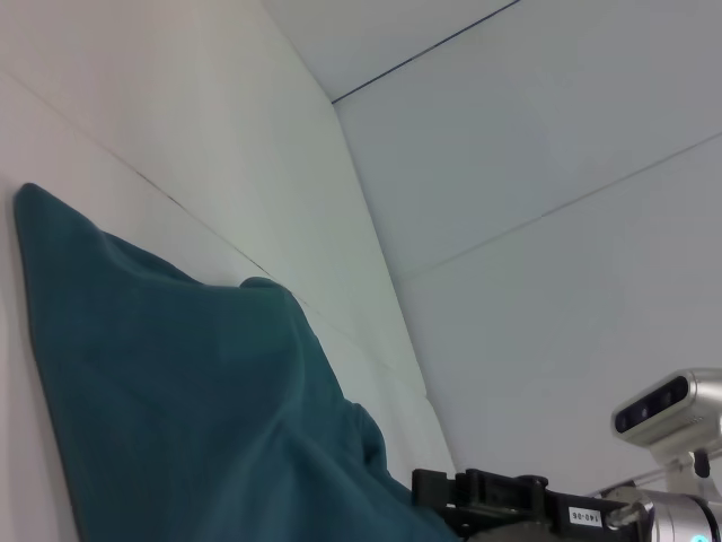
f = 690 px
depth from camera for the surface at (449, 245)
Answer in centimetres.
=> 102.6cm
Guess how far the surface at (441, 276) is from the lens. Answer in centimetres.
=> 101.5cm
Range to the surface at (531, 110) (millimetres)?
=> 1037mm
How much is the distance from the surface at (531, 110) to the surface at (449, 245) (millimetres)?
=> 239mm
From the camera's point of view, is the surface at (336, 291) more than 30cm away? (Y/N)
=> Y
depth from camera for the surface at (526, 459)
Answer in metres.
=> 0.879m
